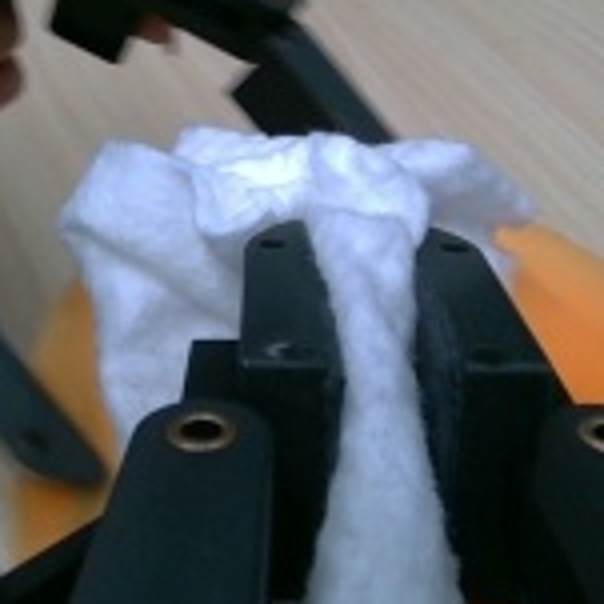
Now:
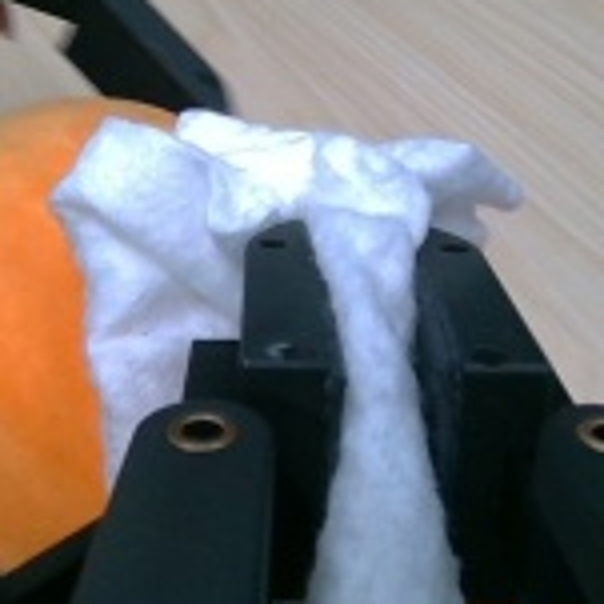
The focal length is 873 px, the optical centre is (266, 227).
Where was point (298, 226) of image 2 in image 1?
moved
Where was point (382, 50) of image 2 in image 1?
[521, 104]
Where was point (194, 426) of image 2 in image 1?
on the gripper
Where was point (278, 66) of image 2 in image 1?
[412, 113]
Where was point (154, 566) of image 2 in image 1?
on the gripper
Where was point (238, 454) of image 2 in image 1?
on the gripper
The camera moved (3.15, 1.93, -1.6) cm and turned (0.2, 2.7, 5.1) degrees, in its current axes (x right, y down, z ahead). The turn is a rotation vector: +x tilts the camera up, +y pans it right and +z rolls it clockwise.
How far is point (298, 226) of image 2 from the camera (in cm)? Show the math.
Same point in image 1: it moved, so can't triangulate
Depth by eye ≈ 9.8 cm
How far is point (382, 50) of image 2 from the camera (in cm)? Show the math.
Same point in image 1: (521, 104)
Lens distortion: small
Corrected for the turn = (521, 104) rotated by (-0.2, -2.7, -5.1) degrees = (465, 89)
Parallax in x = 465 - 382 = 83 px
Pixels from centre = 465 - 266 = 199 px
Depth = (focal length · move right - pixels from centre · move ahead) / parallax = (873 · 3.15 - 199 · (-1.6)) / 83 = (2749.95 - (-318.4)) / 83 = 3068.35 / 83 = 37.0 cm
